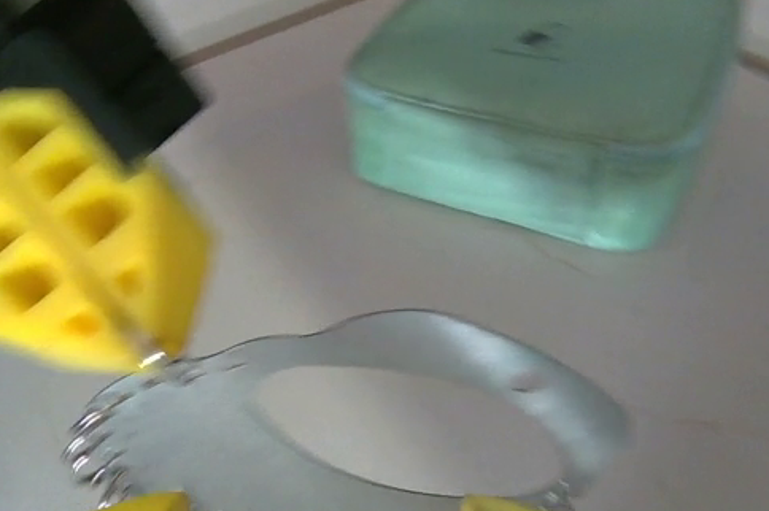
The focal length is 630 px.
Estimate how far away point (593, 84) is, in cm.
42.4
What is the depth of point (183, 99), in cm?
18.0
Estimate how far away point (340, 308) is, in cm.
44.2
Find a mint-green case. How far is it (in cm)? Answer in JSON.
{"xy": [534, 97], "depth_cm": 42.5}
